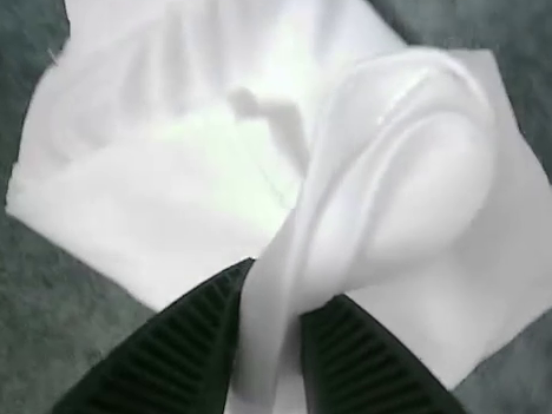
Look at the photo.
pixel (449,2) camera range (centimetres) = 17.2
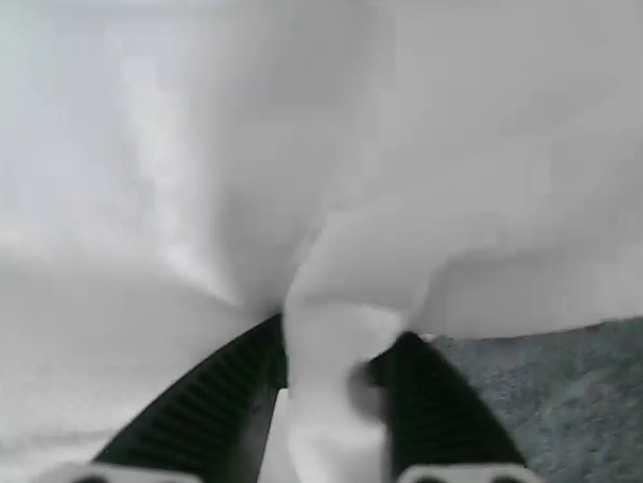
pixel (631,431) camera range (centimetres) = 14.8
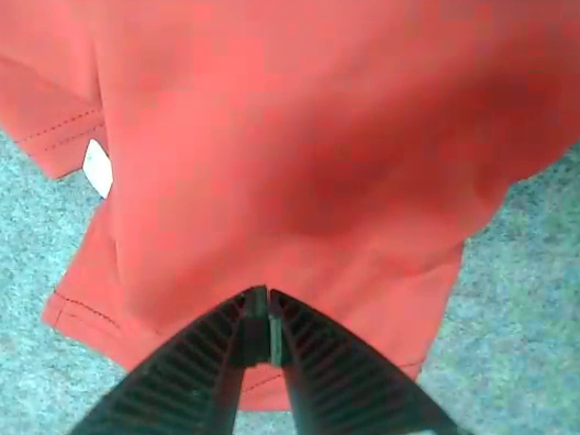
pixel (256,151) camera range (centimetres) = 12.4
